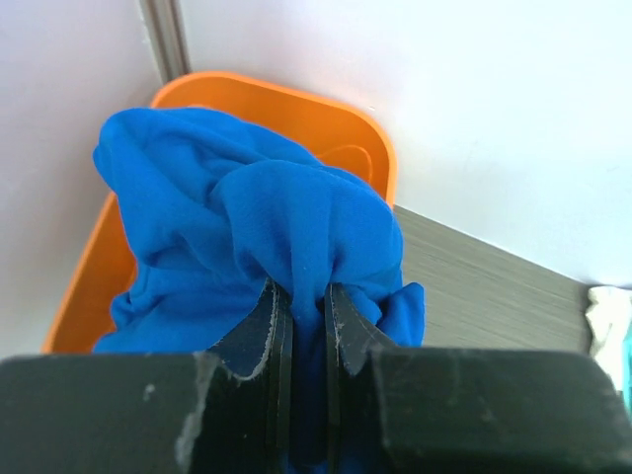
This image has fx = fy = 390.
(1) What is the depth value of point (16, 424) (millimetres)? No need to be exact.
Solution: 30 millimeters or so.
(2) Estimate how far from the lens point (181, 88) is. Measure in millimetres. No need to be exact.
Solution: The camera is 461 millimeters from point (181, 88).
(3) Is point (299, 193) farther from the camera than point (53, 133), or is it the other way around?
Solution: Point (53, 133), by depth.
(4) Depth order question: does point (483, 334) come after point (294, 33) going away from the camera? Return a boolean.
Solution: true
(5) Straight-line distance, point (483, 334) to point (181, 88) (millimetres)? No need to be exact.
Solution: Close to 523 millimeters.
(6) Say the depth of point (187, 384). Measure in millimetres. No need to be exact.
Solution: Roughly 33 millimeters.
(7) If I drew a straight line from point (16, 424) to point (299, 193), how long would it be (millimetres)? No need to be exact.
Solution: About 107 millimeters.
